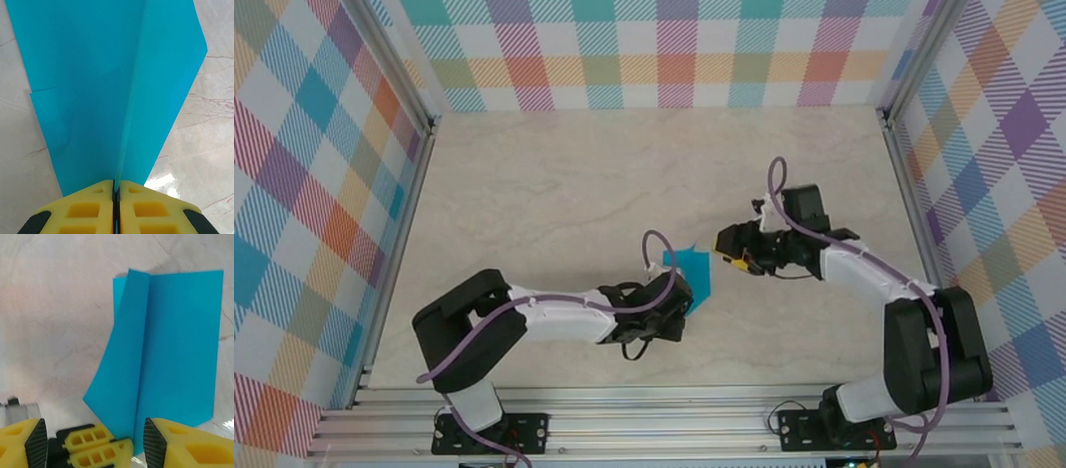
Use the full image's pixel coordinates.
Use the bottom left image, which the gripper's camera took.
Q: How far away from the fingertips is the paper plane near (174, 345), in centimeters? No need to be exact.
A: 11 centimeters.
